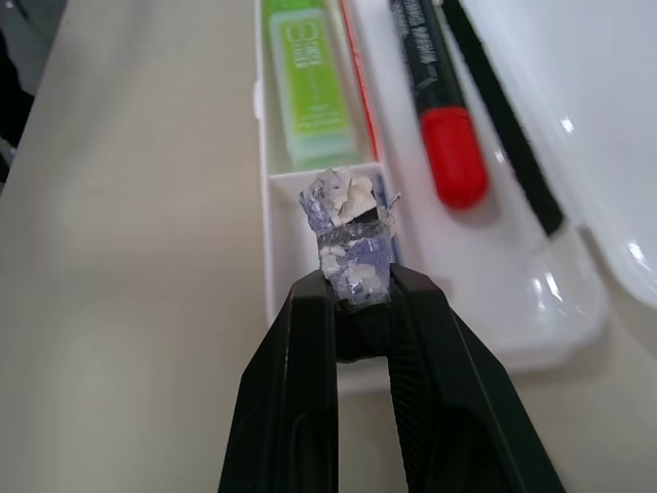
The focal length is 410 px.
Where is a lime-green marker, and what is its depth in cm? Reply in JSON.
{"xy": [318, 127], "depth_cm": 13.3}
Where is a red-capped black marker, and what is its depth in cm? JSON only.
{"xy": [446, 125], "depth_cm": 13.2}
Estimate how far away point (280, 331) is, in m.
0.072
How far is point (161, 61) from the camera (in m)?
0.199
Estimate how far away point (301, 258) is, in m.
0.136
